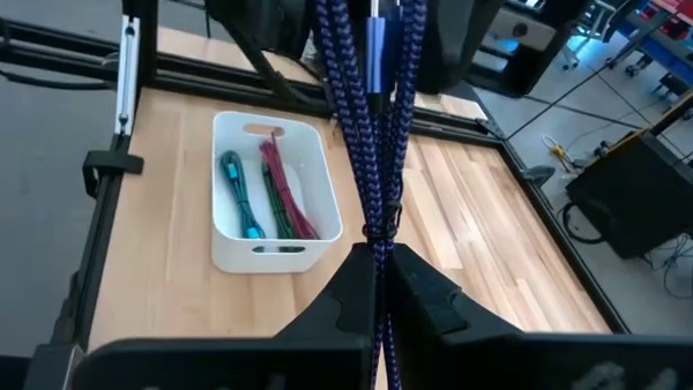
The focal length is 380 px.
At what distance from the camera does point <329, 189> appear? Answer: 1.5 ft
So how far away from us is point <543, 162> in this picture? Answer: 9.4 ft
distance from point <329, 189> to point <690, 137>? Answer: 16.2 ft
